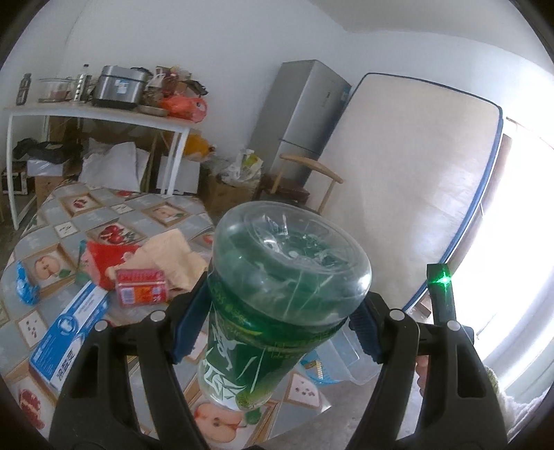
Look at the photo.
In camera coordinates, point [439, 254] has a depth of 1.092m.
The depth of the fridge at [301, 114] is 1.810m.
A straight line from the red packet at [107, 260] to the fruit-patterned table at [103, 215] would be 0.203m long.
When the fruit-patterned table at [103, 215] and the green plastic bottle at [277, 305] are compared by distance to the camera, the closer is the green plastic bottle.
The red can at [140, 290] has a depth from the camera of 0.271m.
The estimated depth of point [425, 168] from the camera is 1.224m.
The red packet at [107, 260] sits 0.330m from the camera.
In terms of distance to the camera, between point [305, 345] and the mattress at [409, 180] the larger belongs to the mattress at [409, 180].
